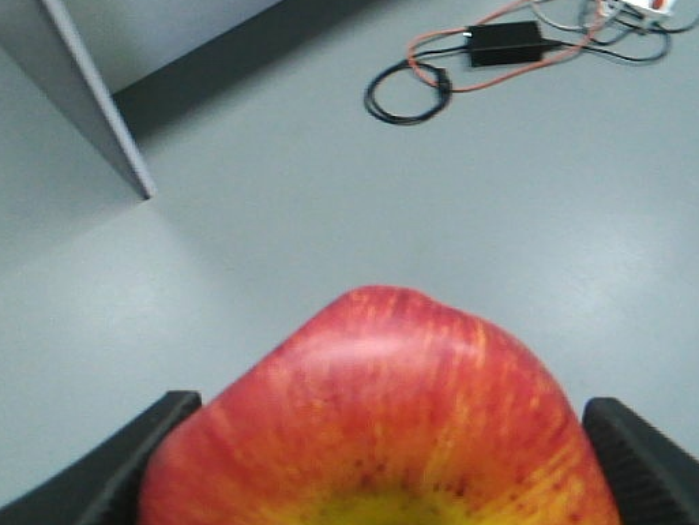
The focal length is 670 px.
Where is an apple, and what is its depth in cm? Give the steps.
Pixel: (395, 469)
Edges: (154, 454), (593, 454)
Size in pixels = 593 - 154 = 439 px
True size ≈ 6.2 cm
Depth = focal length * true size / size in pixels = 670 * 6.2 / 439 = 9.5 cm
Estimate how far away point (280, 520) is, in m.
0.086
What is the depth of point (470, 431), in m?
0.090
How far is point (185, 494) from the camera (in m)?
0.088
